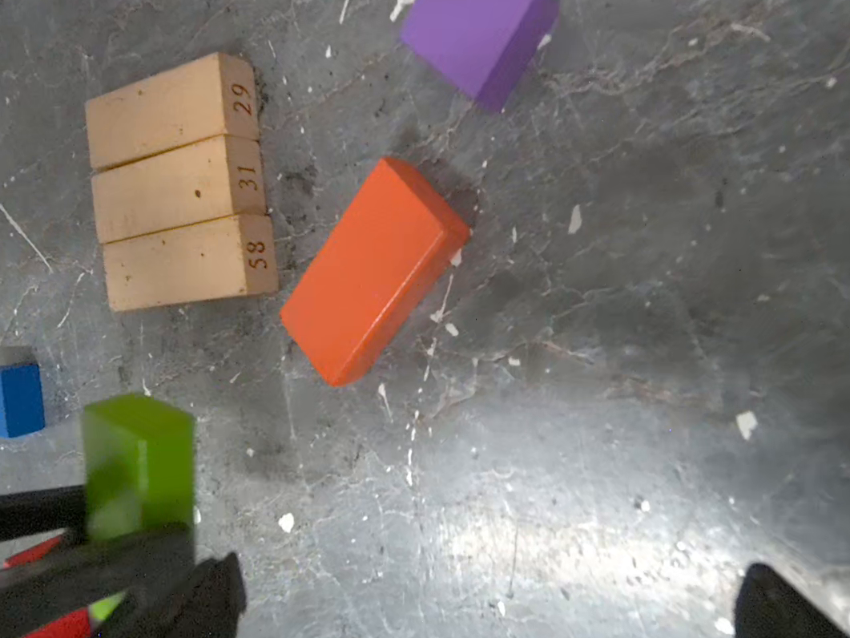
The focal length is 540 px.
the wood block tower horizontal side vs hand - Left.
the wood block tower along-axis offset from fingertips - 118 millimetres.
